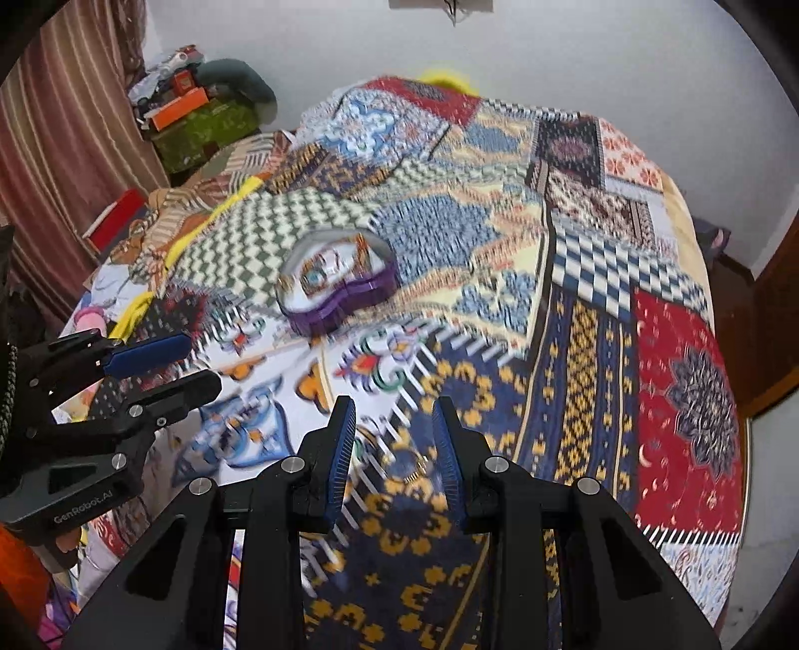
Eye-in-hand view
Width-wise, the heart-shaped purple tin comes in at 99 millimetres.
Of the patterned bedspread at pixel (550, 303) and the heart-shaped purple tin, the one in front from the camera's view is the patterned bedspread.
